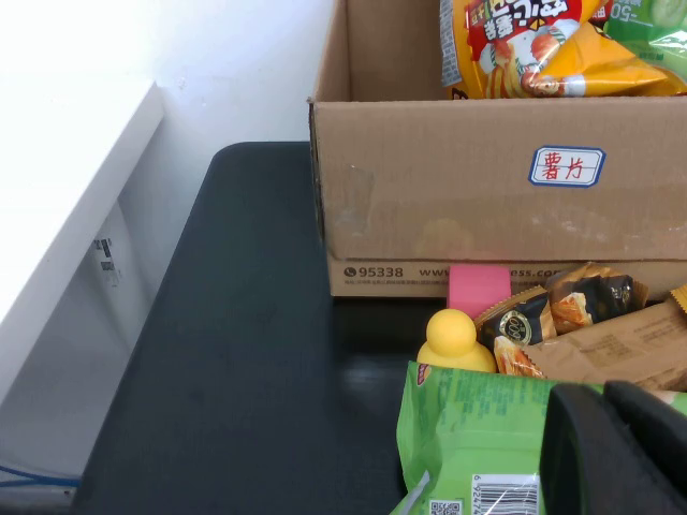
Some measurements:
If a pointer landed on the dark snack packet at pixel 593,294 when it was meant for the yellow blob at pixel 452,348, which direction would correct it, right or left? left
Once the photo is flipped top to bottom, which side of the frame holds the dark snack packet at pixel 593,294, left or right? right
